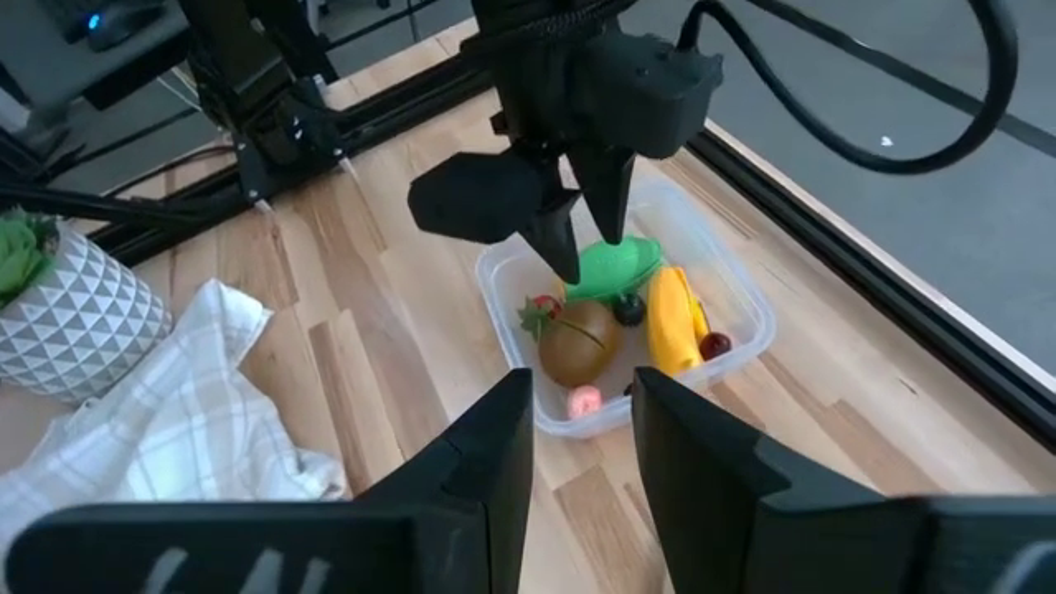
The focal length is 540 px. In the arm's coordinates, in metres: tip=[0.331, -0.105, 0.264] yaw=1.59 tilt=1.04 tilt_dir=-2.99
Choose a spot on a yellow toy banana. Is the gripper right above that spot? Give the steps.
Yellow toy banana: at (677, 322)
Going straight down, the gripper lands: below the image
Gap right in the image: about 0.038 m
Gap up in the image: about 0.170 m
Image right, in the arm's axes = (cos(yaw), sin(yaw)) = (cos(1.59), sin(1.59)) = (-0.019, 1.000)
Image up, in the arm's axes = (-sin(yaw), cos(yaw)) = (-1.000, -0.019)
Move = gap right * image right + gap up * image up = 0.038 * (-0.019, 1.000) + 0.170 * (-1.000, -0.019) = (-0.171, 0.035) m
Goal = tip + move = (0.331, -0.105) + (-0.171, 0.035) = (0.160, -0.070) m
Length of the move = sqrt((-0.171)^2 + 0.035^2) = 0.175 m
Lined up (within 0.02 m)? 0.175 >= 0.02, so no
